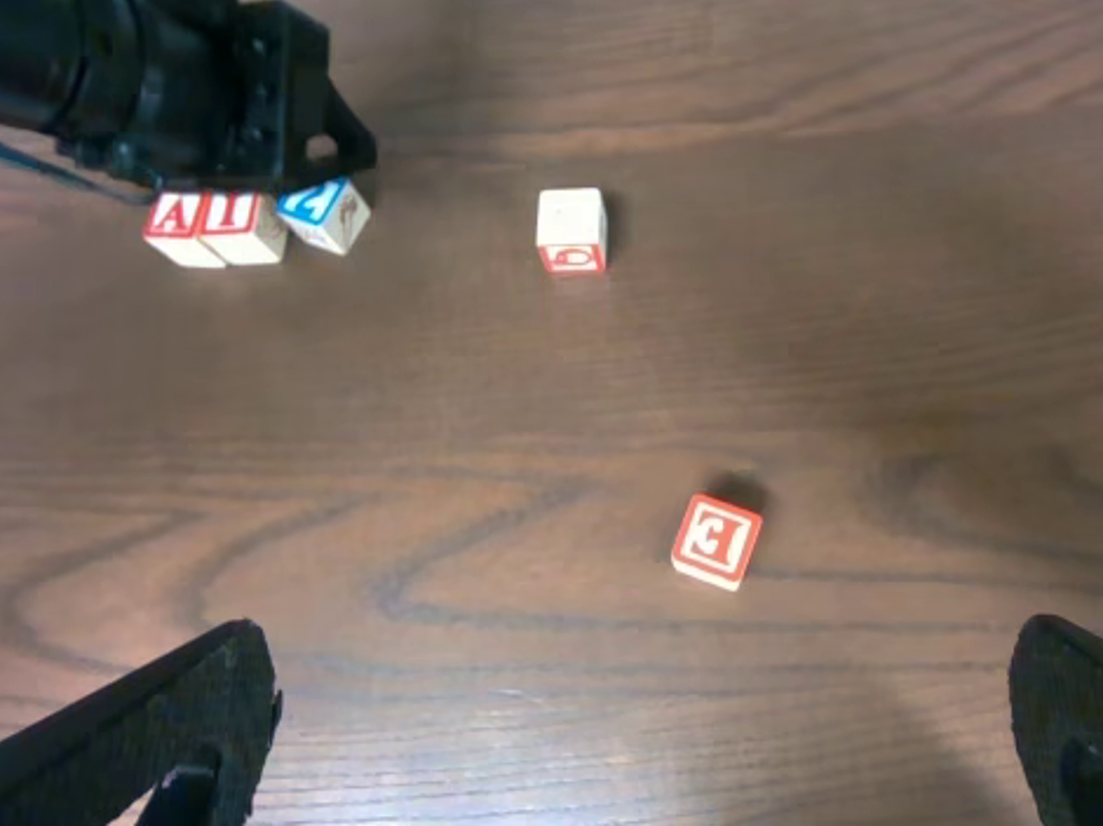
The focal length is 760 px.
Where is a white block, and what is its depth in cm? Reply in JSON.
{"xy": [322, 212], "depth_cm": 38.4}
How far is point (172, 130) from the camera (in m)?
0.27
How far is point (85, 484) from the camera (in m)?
0.38
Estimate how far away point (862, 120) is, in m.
0.41
